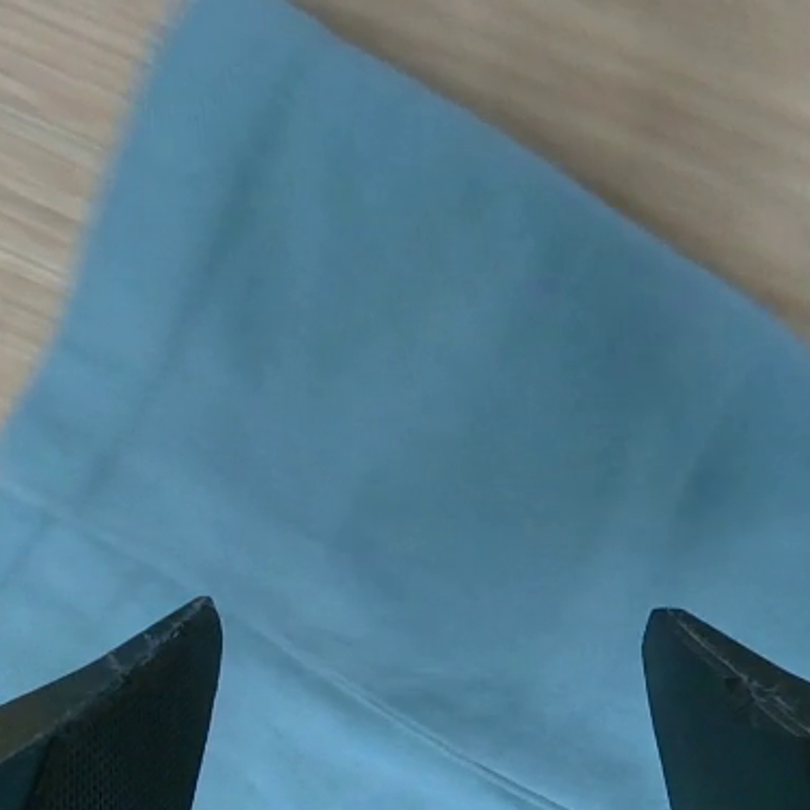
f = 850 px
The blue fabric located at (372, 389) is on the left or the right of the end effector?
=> left
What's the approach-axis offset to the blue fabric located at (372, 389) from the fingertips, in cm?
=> 5.4 centimetres
